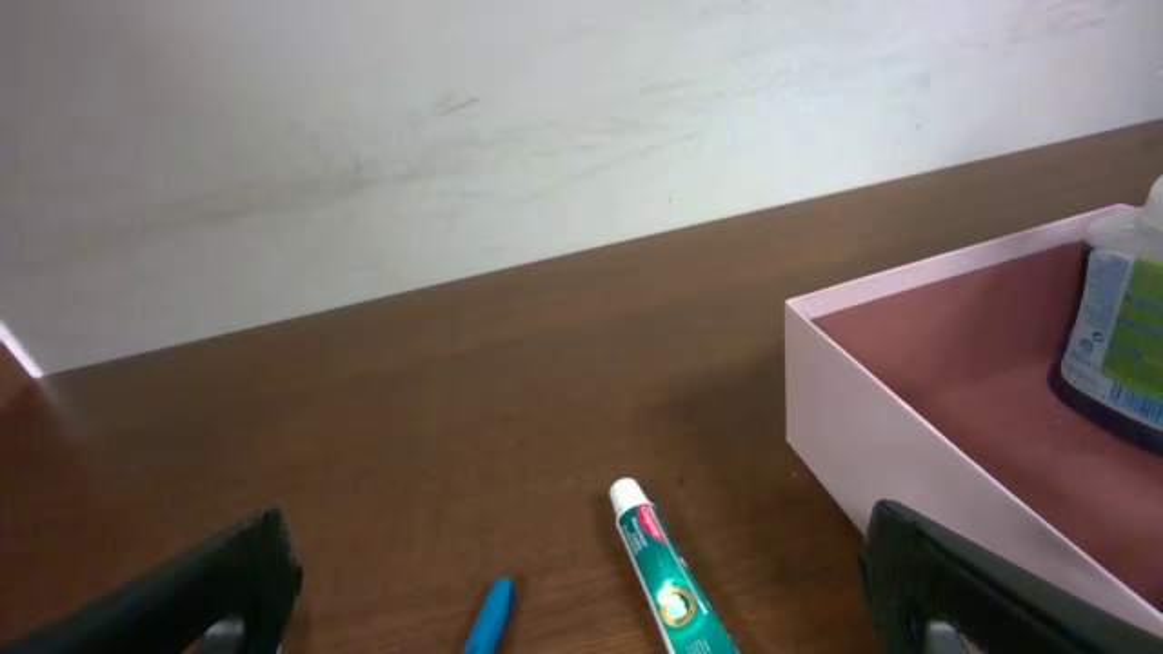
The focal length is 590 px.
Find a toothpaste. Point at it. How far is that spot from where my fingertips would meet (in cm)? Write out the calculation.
Where the fingertips would meet: pixel (577, 537), depth ≈ 9.5 cm
Toothpaste: pixel (687, 624), depth ≈ 23.5 cm
Ahead = object depth - fingertip depth = 23.5 - 9.5 = 14.0 cm
Right of the fingertips ≈ 4.3 cm
Down from the fingertips ≈ 8.4 cm
Total distance = sqrt(ahead^2 + right^2 + down^2) = sqrt(14.0^2 + 4.3^2 + 8.4^2) = 16.9 cm
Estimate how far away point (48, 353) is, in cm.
59.2
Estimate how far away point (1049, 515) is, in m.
0.263
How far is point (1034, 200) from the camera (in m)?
0.525
